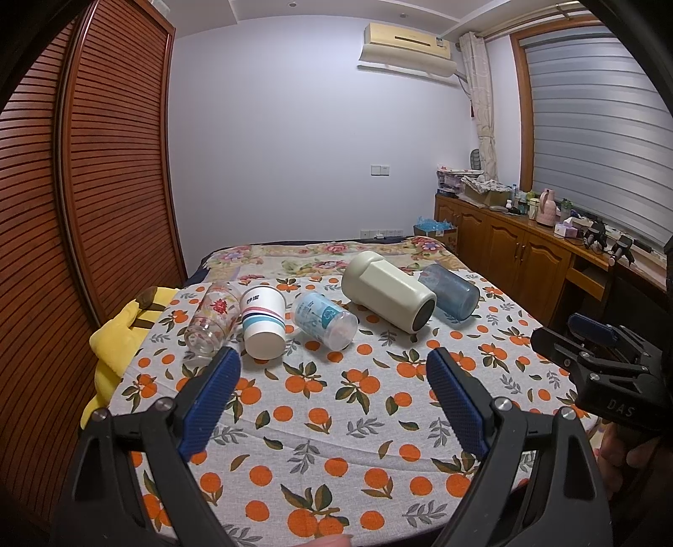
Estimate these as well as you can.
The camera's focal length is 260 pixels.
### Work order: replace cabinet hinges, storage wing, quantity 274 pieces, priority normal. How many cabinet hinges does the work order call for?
The work order calls for 274 pieces.

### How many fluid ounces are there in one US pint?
There are 16 US fluid ounces in one US pint.

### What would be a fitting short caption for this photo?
Bottles and containers on a fruit-print cloth

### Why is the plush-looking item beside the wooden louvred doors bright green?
It isn't green; the plush-looking item there is mainly yellow.

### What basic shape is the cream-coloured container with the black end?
Roughly a cylinder

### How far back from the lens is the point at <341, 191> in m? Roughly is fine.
Looks like 2.2 m.

